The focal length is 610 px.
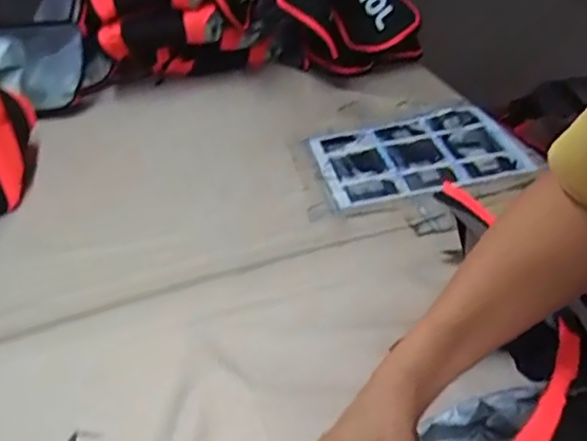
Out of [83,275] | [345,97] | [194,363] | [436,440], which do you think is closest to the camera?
[436,440]

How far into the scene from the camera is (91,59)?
3.944ft

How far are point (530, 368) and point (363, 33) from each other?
0.773 meters

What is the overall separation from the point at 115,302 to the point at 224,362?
16.9 cm

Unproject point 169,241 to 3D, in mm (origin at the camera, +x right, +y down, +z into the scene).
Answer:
(-168, 28, 825)

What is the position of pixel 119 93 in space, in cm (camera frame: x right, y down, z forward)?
(-34.6, -25.3, 121.6)

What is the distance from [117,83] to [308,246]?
0.666 m

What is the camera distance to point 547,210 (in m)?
0.469

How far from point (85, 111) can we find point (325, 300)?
0.687 metres

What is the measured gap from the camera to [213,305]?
27.62 inches

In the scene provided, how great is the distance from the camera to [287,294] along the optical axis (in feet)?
2.321

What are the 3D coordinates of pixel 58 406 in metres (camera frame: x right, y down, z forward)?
(-0.234, 0.186, 0.609)

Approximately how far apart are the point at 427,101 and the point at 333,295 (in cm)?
48.8

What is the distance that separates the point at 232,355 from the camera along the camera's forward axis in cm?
64.7

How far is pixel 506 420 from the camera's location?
0.519 metres

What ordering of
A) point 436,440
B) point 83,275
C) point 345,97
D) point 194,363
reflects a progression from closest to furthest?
1. point 436,440
2. point 194,363
3. point 83,275
4. point 345,97

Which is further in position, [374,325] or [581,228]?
[374,325]

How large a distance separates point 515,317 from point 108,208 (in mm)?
637

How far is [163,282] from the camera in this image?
0.744 metres

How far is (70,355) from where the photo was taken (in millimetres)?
656

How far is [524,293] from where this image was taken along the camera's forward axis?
0.460 meters

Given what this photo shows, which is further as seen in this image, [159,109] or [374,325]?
[159,109]

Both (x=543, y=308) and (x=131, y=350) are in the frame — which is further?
(x=131, y=350)
